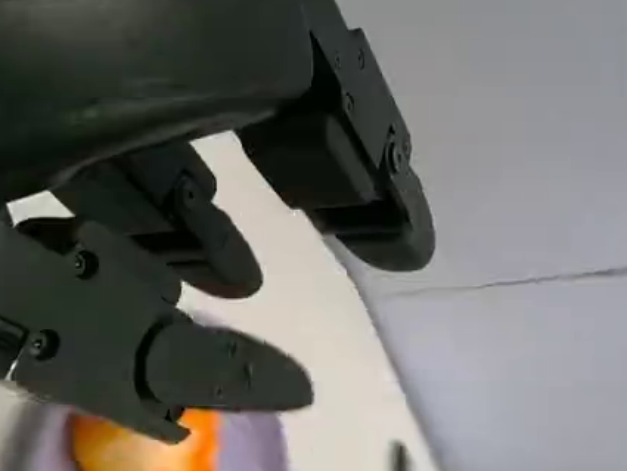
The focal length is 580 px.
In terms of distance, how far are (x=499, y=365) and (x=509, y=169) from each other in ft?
0.804

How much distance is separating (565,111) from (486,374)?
1.044 feet

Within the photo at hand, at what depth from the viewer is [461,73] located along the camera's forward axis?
1.499ft

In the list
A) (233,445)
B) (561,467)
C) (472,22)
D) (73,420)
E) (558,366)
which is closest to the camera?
(73,420)

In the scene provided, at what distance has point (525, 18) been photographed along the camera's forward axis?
0.419 meters

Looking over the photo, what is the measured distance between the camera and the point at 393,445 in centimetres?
63.0

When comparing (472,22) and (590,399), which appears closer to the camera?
(472,22)

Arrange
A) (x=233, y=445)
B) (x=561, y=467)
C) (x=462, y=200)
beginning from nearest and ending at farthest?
(x=233, y=445), (x=462, y=200), (x=561, y=467)

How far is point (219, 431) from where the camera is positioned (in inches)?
14.33

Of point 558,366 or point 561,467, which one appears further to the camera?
point 561,467

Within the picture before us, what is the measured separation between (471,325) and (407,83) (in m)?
0.271

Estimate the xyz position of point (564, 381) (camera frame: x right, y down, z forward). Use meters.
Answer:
(0.269, 0.158, 0.618)

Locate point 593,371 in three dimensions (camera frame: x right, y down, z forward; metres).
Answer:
(0.291, 0.142, 0.597)

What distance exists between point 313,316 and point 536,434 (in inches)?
13.44

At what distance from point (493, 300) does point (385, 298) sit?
4.37 inches

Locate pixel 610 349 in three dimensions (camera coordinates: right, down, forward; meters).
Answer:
(0.296, 0.114, 0.574)

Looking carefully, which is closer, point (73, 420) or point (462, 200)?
point (73, 420)

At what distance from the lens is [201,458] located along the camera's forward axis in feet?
0.953

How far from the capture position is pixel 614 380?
0.596 meters

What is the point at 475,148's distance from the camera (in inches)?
19.30

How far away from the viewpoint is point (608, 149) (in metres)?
0.457

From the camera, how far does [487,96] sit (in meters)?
0.462

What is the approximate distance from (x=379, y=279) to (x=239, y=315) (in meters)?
0.215
